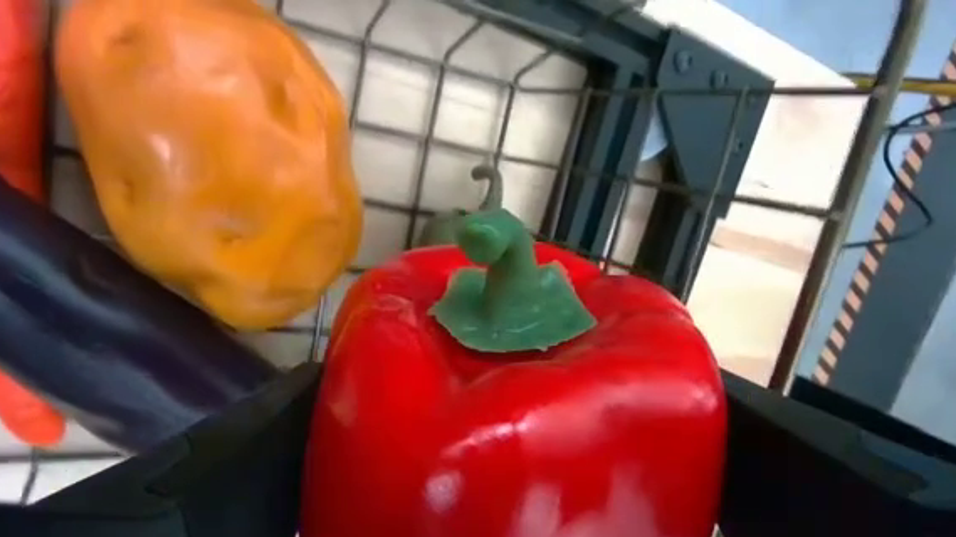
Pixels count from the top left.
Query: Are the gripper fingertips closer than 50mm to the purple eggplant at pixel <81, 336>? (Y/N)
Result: N.
